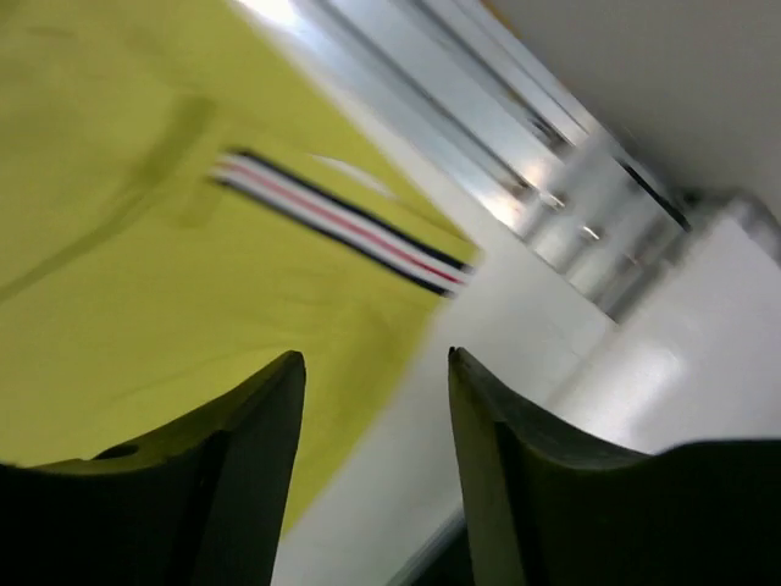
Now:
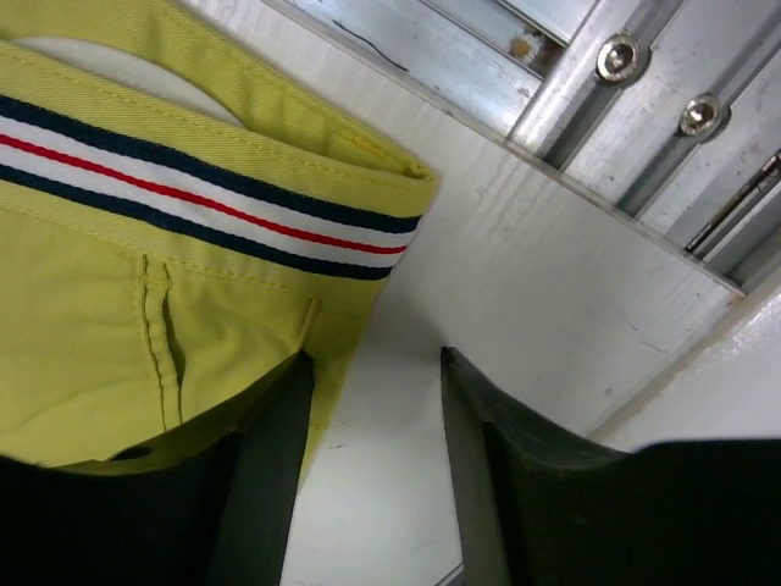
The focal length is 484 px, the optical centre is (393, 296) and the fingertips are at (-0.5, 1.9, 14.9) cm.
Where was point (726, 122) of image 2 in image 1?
[609, 241]
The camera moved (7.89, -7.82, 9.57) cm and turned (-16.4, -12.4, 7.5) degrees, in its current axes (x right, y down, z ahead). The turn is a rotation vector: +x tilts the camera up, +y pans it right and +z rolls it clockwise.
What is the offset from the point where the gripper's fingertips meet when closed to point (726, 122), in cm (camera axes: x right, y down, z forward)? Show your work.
In image 1: (609, 241)
Lens distortion: small
Without the rotation = (609, 241) rotated by (16.4, 12.4, -7.5) degrees = (758, 28)
Shift in y = 28 - 122 = -94 px
Pixels from centre = 28 - 296 = -268 px
Depth = (focal length * move down - pixels from centre * move ahead) / shift = (484 * (-7.82) - (-268) * 9.57) / (-94) = (-3784.88 - (-2564.76)) / (-94) = -1220.12 / (-94) = 13.0 cm
Right of the camera: about 9.1 cm
Down from the camera: about -4.7 cm
Offset = (right, down, depth) - fingertips = (9.1, -4.7, 13.0) - (-0.5, 1.9, 14.9) = (9.6, -6.6, -1.9) cm
Between the fingers? no
